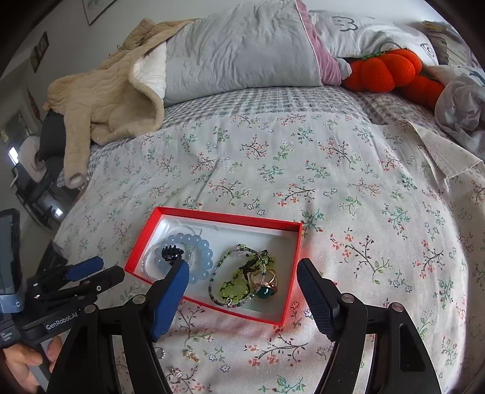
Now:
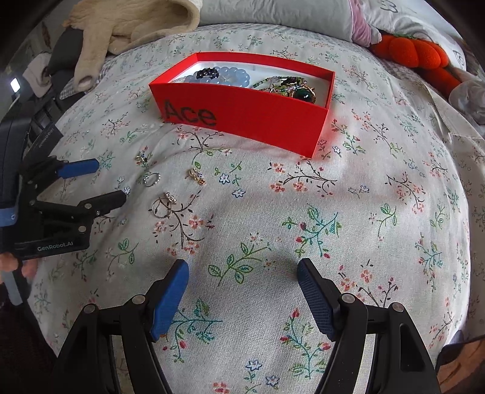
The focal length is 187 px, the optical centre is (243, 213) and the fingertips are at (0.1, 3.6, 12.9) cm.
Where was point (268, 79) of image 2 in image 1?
[231, 253]
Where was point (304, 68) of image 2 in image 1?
[267, 224]
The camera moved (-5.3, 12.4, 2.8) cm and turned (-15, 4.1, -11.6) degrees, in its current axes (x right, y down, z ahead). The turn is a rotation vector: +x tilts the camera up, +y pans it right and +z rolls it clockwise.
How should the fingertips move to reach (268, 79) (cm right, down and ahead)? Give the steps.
Same point in image 1: (231, 253)
Lens distortion: too large to triangulate
Depth by eye ≈ 15.6 cm
Right of the camera ≈ 2.6 cm
Down from the camera ≈ -13.8 cm
From the fingertips = (right, down, depth) - fingertips = (2.6, -13.8, 15.6) - (0.1, 3.6, 12.9) = (2.5, -17.4, 2.7) cm
Would closing now pinch that exact spot? no
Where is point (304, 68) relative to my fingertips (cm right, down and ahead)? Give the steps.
Same point in image 1: (267, 224)
Lens distortion: too large to triangulate
Depth by eye ≈ 15.0 cm
Right of the camera ≈ 6.7 cm
Down from the camera ≈ -15.8 cm
From the fingertips = (right, down, depth) - fingertips = (6.7, -15.8, 15.0) - (0.1, 3.6, 12.9) = (6.6, -19.4, 2.1) cm
Would closing now pinch that exact spot? no
